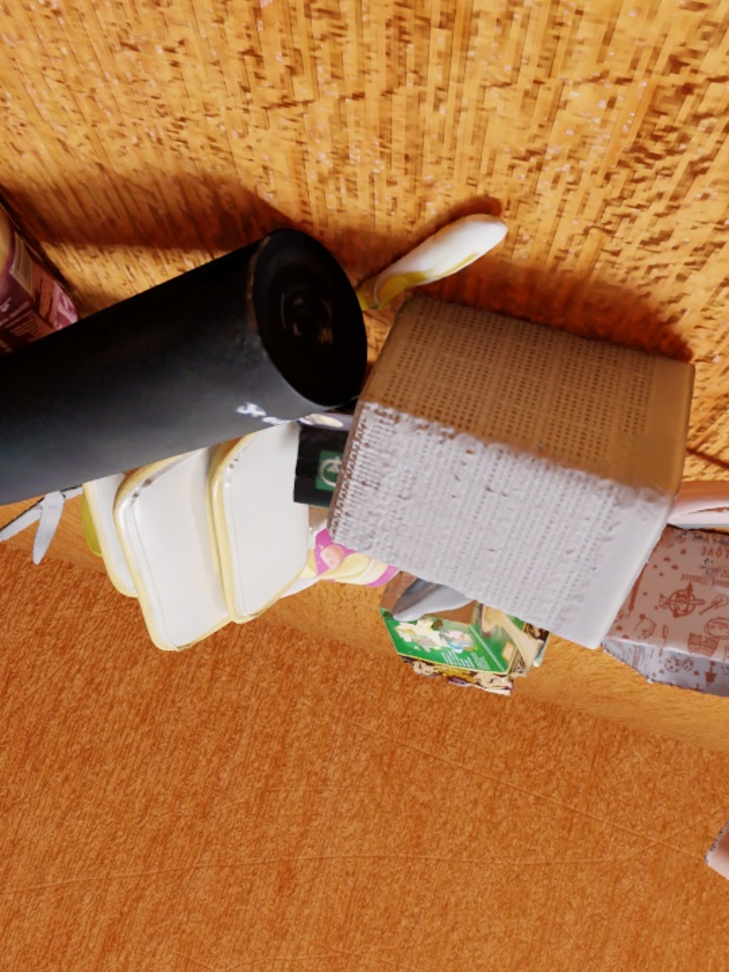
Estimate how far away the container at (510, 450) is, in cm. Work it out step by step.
Opposite edges: (359, 399), (669, 515)
Real size across the view ≈ 12.8 cm
Apparent size = √((669 - 359)² + (515 - 399)²) = 331 px
Focal length ≈ 1240 px
Depth = focal length · real size / apparent size = 1240 · 12.8 / 331 = 48.0 cm
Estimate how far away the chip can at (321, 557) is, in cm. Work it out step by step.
Opposite edges: (83, 528), (395, 569)
Real size across the view ≈ 20.2 cm
Apparent size = √((395 - 83)² + (569 - 528)²) = 315 px
Depth = focal length · real size / apparent size = 1240 · 20.2 / 315 = 79.5 cm
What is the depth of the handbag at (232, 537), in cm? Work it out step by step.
Opposite edges: (90, 522), (346, 435)
Real size across the view ≈ 14.9 cm
Apparent size = √((346 - 90)² + (522 - 435)²) = 270 px
Depth = focal length · real size / apparent size = 1240 · 14.9 / 270 = 68.4 cm
